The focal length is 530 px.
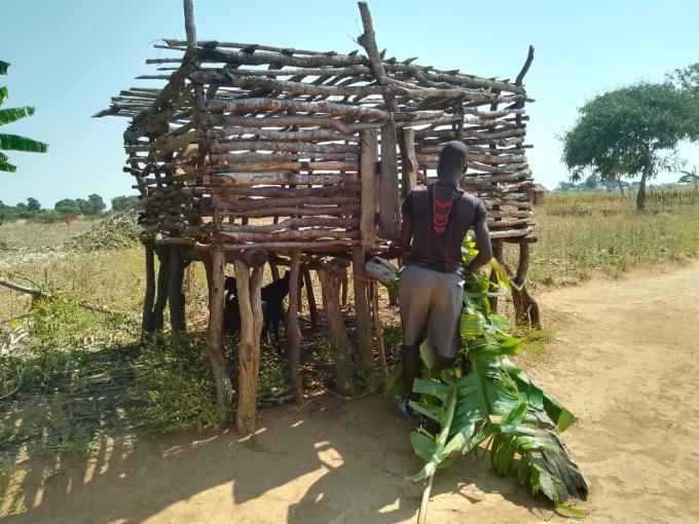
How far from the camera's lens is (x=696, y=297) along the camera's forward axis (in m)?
8.28

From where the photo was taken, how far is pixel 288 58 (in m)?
4.55

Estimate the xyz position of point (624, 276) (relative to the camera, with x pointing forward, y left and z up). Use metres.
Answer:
(10.05, -5.17, -0.28)

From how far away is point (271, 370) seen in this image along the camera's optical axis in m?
4.83

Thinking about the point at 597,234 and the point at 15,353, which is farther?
the point at 597,234

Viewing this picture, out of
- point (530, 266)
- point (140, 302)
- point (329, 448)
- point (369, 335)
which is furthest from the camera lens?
point (530, 266)

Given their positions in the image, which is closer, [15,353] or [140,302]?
[15,353]

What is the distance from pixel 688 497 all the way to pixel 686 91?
1074 inches

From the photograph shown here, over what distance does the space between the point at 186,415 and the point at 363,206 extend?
7.62ft

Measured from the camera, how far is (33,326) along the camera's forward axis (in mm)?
6223

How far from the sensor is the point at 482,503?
10.9ft

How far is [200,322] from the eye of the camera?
22.8 feet

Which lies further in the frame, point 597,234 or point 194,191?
point 597,234

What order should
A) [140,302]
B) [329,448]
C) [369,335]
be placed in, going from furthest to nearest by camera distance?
1. [140,302]
2. [369,335]
3. [329,448]

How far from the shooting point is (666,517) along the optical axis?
3.24 metres

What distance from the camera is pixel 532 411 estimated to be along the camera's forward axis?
3.99 m

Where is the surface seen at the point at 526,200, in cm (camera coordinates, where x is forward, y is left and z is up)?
(660, -219, 76)

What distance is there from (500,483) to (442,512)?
1.80 feet

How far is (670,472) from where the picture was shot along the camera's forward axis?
374 centimetres

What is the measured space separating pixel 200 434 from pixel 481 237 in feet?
8.72

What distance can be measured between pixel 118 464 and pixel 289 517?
1.43 m

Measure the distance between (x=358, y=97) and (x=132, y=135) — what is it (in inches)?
118

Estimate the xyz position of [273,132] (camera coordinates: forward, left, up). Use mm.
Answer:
(4691, 663, 1141)
